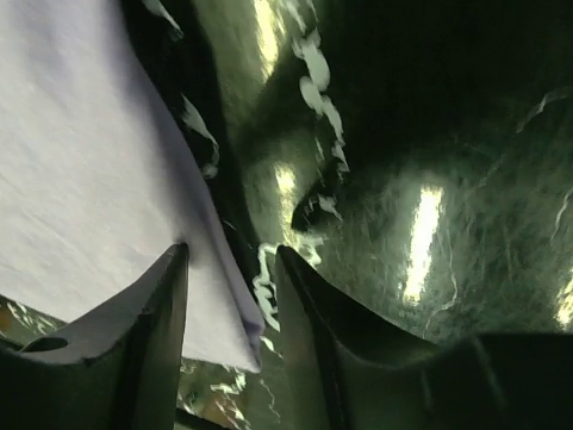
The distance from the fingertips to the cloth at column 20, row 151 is 78 mm.
